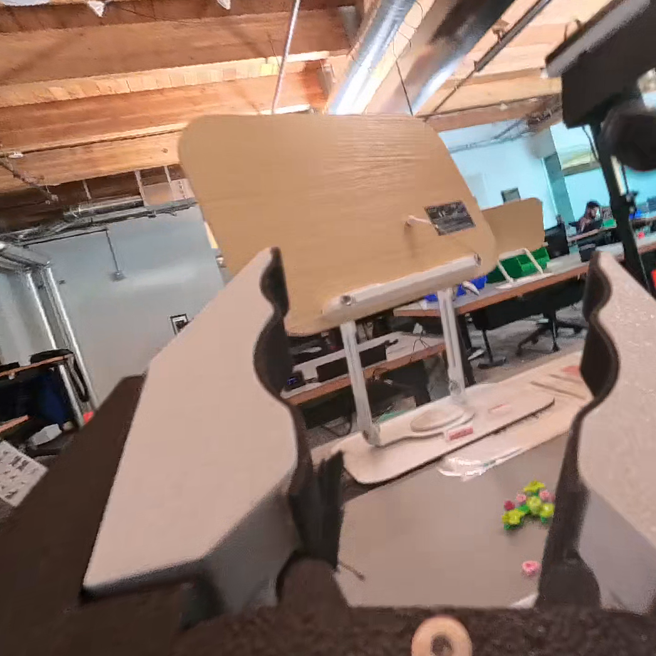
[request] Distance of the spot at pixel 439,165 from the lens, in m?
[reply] 0.628 meters
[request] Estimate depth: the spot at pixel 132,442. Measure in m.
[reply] 0.085 meters
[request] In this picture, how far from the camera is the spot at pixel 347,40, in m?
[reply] 4.642 meters
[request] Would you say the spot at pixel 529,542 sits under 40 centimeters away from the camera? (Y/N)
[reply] Y
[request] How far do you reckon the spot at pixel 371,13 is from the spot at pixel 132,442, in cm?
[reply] 407.1 centimeters
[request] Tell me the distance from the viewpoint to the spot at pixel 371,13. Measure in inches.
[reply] 136.1 inches
